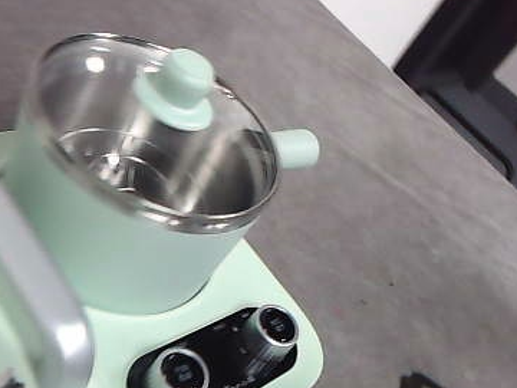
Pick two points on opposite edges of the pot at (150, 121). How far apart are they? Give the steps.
Physical size: about 15.0 cm
Edges: (34, 69), (231, 248)
Size in pixels = sqrt((231 - 34)^2 + (248 - 69)^2) = 266 px
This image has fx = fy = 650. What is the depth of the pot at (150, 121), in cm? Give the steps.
Distance from the camera = focal length * physical size / size in pixels = 650 * 15.0 / 266 = 36.7 cm
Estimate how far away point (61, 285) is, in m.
0.298
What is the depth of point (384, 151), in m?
0.804
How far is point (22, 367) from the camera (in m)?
0.305
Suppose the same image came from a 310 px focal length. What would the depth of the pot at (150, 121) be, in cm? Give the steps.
Distance from the camera = focal length * physical size / size in pixels = 310 * 15.0 / 266 = 17.5 cm
